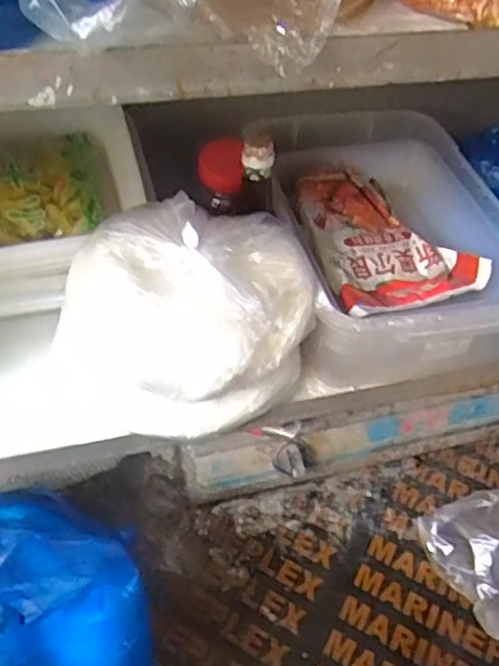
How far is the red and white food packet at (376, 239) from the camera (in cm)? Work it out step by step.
Endpoints: (304, 176), (472, 292)
True span ≈ 25.5 cm
Span in the image = √((472 − 304)² + (292 − 176)²) = 204 px
Focal length ≈ 650 px
Depth = focal length × true span ÷ span in the image = 650 × 25.5 ÷ 204 = 81.2 cm
